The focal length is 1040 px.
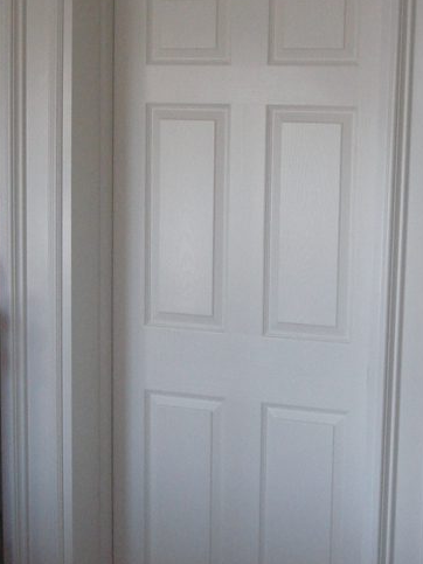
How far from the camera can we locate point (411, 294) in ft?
7.95

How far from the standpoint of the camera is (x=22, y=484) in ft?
9.41

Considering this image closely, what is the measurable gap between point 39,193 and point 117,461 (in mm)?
797

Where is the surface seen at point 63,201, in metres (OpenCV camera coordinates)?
(-0.38, -0.21, 2.72)

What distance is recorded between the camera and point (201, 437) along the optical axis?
2855mm

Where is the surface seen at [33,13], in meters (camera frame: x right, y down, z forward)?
(-0.46, -0.69, 2.71)

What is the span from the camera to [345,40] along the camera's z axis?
8.50 ft

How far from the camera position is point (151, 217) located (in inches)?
112

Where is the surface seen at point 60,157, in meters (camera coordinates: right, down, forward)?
(-0.39, -0.32, 2.71)

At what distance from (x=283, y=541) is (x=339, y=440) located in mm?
332

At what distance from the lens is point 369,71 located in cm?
257

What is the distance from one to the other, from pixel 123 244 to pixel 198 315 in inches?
11.4

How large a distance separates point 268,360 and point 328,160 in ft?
1.81

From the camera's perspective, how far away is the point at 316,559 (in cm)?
276

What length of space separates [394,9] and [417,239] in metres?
0.53

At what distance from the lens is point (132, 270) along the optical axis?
2.87 meters

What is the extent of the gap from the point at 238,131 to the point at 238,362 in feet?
2.02

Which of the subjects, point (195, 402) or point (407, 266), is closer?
point (407, 266)

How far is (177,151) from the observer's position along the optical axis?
9.12ft
